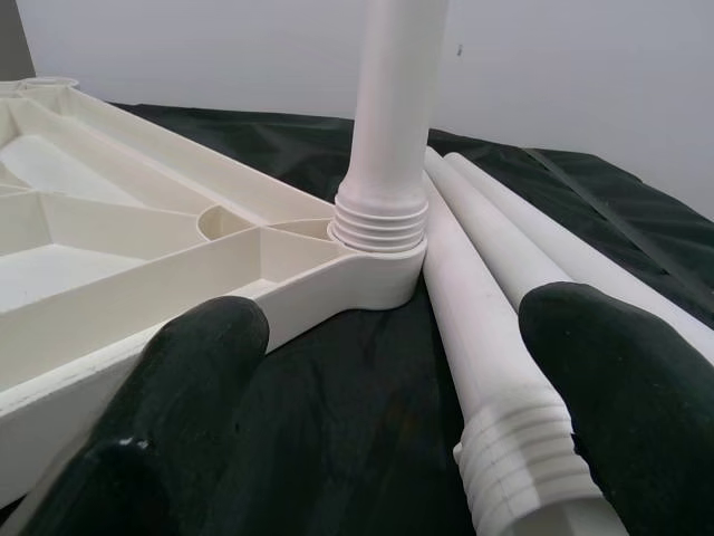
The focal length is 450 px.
[request] the depth at the loose leg @ column 502, row 448?
(a) 6.0 centimeters
(b) 10.9 centimeters
[reply] (b) 10.9 centimeters
[request] Less than 4 centimeters from the camera: is that where the spot at column 490, row 522 is?
(a) No
(b) Yes
[reply] (a) No
[request] What's the distance from my viewpoint to the spot at column 200, row 388?
(a) 6.6 centimeters
(b) 32.0 centimeters
(c) 14.6 centimeters
(d) 3.0 centimeters
[reply] (a) 6.6 centimeters
[request] How far off is the spot at column 52, row 202 from whoever took this picture?
(a) 25.3 centimeters
(b) 36.0 centimeters
[reply] (a) 25.3 centimeters
[request] Which is nearer in depth, the spot at column 538, row 310 or the spot at column 209, row 113?
(a) the spot at column 209, row 113
(b) the spot at column 538, row 310
[reply] (b) the spot at column 538, row 310
[request] Depth order question: does the spot at column 111, row 338 come after the spot at column 206, row 501 going away from the camera?
(a) No
(b) Yes
[reply] (b) Yes
